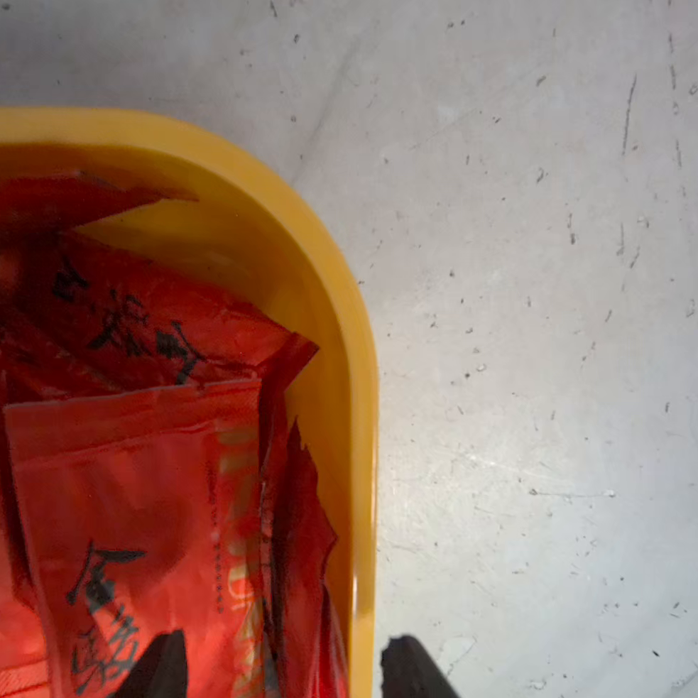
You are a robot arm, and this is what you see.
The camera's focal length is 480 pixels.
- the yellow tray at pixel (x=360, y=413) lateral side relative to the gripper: right
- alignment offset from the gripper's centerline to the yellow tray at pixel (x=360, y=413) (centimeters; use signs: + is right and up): 1.4, 4.2
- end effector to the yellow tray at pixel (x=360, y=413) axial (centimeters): 2.1
